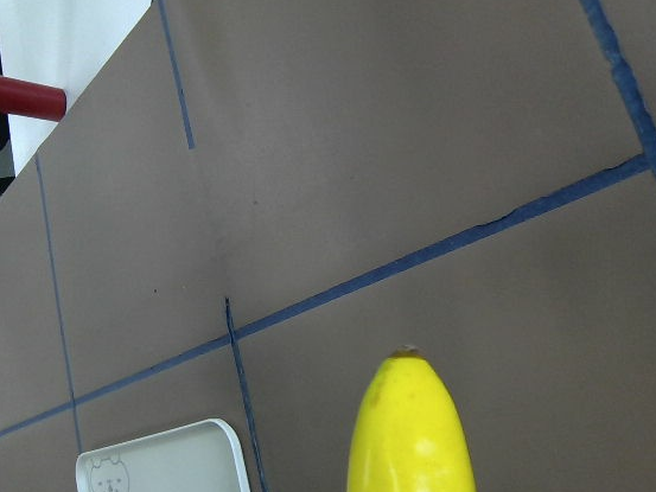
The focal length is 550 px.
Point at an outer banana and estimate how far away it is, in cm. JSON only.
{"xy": [411, 491], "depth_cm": 15.0}
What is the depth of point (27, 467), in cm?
91.4
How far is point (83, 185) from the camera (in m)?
0.76
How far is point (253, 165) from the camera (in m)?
0.52
